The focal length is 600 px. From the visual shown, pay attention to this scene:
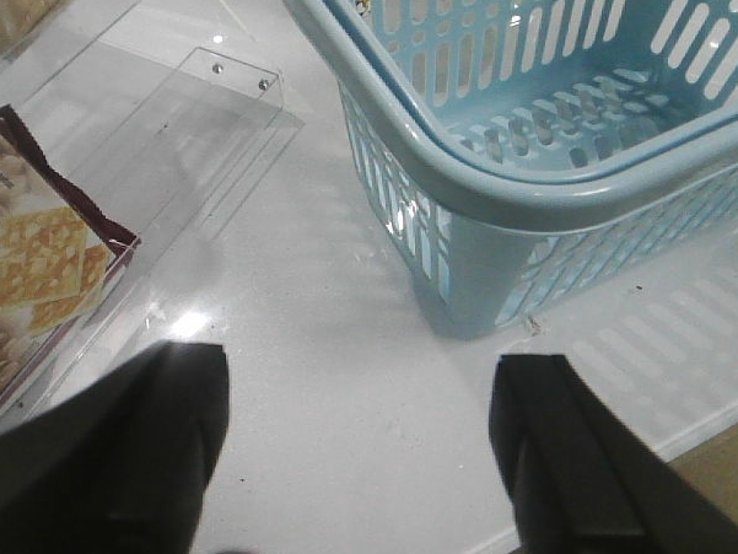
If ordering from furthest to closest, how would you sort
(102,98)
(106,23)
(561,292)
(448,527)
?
1. (102,98)
2. (106,23)
3. (561,292)
4. (448,527)

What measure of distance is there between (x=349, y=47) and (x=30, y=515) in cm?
21.7

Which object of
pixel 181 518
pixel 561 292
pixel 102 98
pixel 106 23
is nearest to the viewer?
pixel 181 518

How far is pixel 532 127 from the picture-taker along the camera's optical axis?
0.460m

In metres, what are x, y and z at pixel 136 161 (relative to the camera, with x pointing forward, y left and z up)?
(0.466, 0.180, 0.090)

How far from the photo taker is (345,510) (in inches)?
13.12

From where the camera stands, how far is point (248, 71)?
20.20 inches

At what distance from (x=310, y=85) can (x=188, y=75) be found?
0.107m

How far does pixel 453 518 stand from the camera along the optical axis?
0.329 metres

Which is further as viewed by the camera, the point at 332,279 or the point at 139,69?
the point at 139,69

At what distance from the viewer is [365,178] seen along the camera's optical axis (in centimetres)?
41.2

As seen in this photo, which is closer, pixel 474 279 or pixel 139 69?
pixel 474 279

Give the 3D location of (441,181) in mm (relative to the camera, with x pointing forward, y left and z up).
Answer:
(216, -26, 35)

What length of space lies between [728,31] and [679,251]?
154 millimetres

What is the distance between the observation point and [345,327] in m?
0.388

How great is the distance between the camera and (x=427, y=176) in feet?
0.721

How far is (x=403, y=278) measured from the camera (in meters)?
0.404

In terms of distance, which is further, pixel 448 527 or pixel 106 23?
pixel 106 23

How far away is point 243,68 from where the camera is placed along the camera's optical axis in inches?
20.32

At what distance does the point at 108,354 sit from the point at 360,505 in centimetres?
18.2

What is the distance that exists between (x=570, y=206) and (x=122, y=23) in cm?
50.4

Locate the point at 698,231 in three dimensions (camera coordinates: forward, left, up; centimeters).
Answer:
(39.5, -21.4, 3.0)

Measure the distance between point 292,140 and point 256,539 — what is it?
0.936ft
